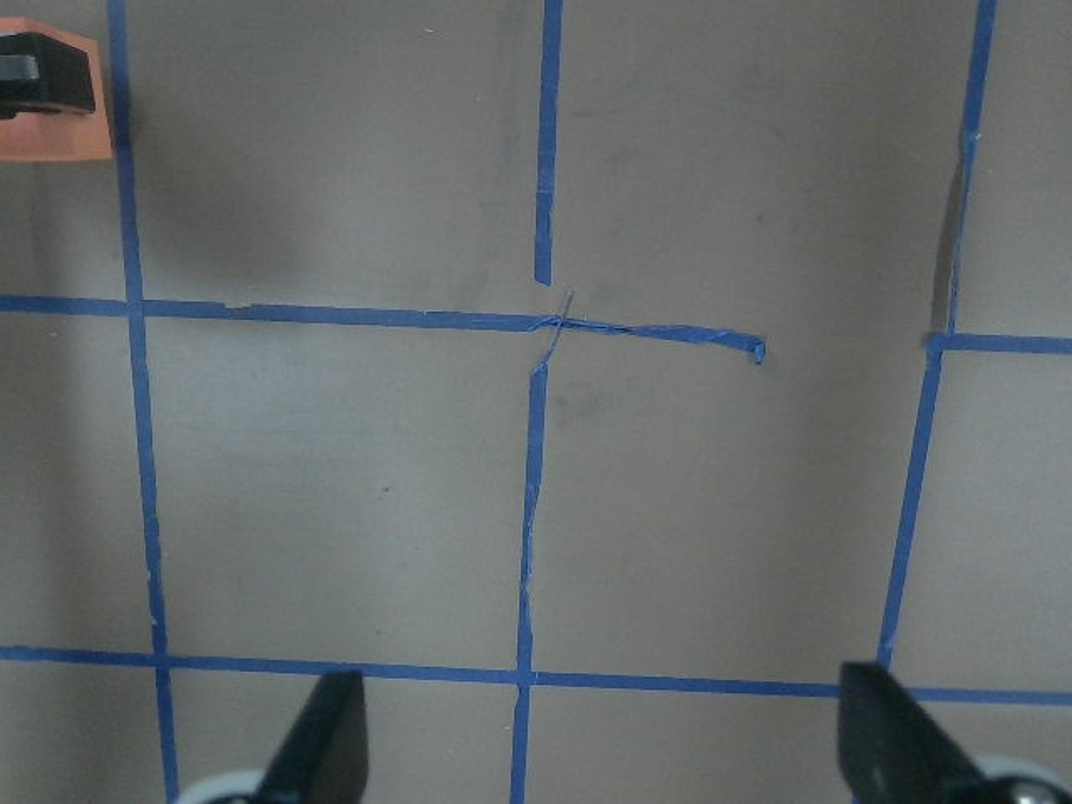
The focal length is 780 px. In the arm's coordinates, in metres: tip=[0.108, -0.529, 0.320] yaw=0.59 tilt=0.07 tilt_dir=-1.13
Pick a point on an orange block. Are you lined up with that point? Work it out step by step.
Orange block: pixel (30, 138)
Spot straight below the gripper: (567, 410)
Offset right in the picture ≈ -0.264 m
Offset up in the picture ≈ 0.158 m
Picture right, in the arm's axes = (cos(yaw), sin(yaw)) = (cos(0.59), sin(0.59)) = (0.831, 0.556)
Picture up, in the arm's axes = (-sin(yaw), cos(yaw)) = (-0.556, 0.831)
Move = offset right × picture right + offset up × picture up = -0.264 × (0.831, 0.556) + 0.158 × (-0.556, 0.831) = (-0.307, -0.015) m
Target = tip + move = (0.108, -0.529) + (-0.307, -0.015) = (-0.199, -0.544) m
Distance to move = √((-0.307)² + (-0.015)²) = 0.307 m
Lined up (within 0.02 m)? 0.307 ≥ 0.02, so no
